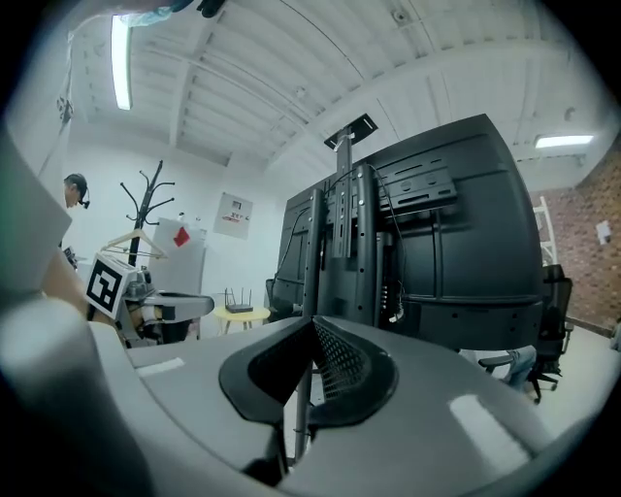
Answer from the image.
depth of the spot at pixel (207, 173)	1.8 metres
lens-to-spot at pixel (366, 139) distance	1.6 metres
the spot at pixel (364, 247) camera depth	0.4 metres
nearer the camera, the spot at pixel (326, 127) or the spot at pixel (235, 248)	The spot at pixel (326, 127)
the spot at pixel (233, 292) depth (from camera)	1.8 metres
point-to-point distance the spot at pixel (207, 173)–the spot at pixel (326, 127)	1.8 metres
